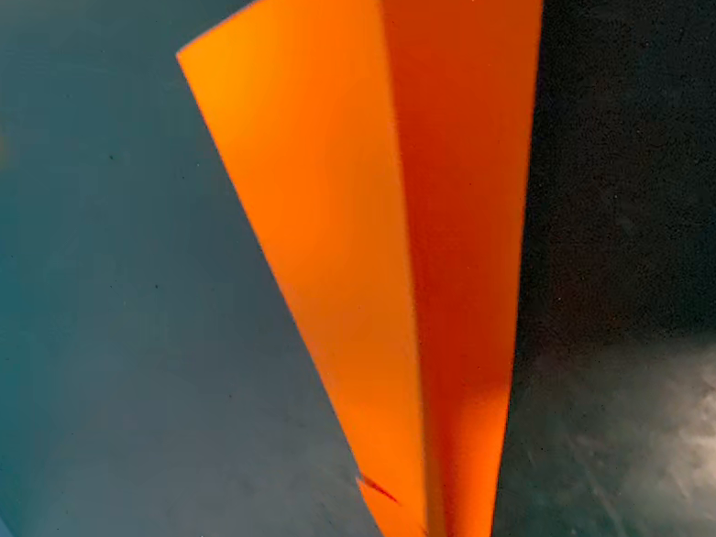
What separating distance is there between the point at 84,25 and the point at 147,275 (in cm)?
7.4

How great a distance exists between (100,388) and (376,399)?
0.19 meters

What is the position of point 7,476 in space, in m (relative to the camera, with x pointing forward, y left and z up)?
(0.505, 0.278, -0.158)

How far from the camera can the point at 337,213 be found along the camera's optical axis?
0.446ft

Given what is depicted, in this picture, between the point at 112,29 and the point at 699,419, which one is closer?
the point at 699,419

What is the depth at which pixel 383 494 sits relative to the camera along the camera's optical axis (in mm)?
162

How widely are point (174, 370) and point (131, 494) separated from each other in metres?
0.12

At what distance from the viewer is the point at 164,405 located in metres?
0.25

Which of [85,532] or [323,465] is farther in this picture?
[85,532]

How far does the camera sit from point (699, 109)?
3.52 inches

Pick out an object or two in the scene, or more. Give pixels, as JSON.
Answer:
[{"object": "wings", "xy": [358, 214]}]

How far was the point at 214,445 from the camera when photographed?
0.23m

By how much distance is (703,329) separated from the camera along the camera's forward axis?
98mm

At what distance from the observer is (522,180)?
0.11 meters

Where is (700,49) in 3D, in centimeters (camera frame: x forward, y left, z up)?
(8.7, -4.9, 2.9)

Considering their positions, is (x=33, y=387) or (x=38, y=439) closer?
(x=33, y=387)

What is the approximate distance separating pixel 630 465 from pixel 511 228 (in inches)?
1.98

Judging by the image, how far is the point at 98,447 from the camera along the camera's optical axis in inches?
12.78
